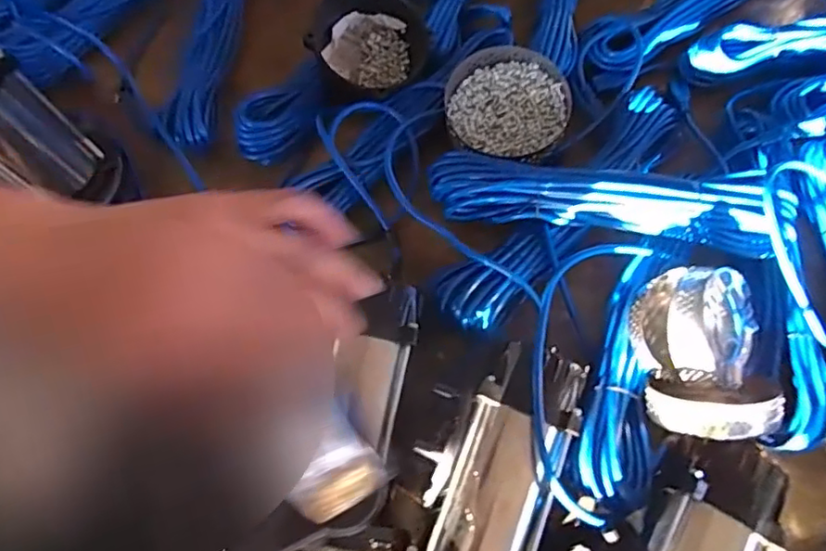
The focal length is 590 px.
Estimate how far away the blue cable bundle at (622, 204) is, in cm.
59.0
